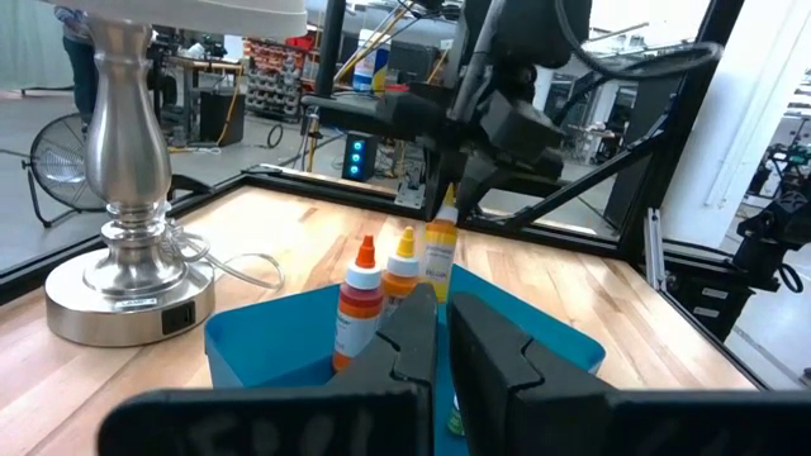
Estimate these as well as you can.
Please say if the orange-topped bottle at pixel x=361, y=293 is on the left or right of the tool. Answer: left
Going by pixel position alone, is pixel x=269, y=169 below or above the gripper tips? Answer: above
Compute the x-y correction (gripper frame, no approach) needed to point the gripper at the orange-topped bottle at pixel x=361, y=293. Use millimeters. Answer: left by 48 mm / down by 100 mm
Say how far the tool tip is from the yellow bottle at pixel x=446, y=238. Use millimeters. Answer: about 288 mm
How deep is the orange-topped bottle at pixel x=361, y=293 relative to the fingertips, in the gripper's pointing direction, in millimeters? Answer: about 191 mm
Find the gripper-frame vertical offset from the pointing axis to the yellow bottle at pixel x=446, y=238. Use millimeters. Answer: down by 86 mm
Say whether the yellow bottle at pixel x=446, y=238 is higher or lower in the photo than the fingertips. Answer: higher
